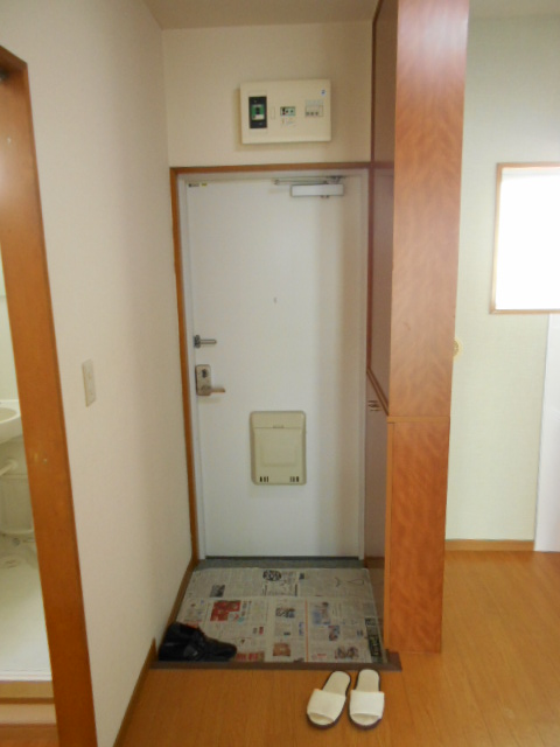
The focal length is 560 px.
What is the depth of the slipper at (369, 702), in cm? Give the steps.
Edges: (366, 669), (366, 728)
True size across the view: about 20.3 cm
Size in pixels = 728 - 669 = 59 px
Depth = focal length * true size / size in pixels = 560 * 20.3 / 59 = 192.7 cm
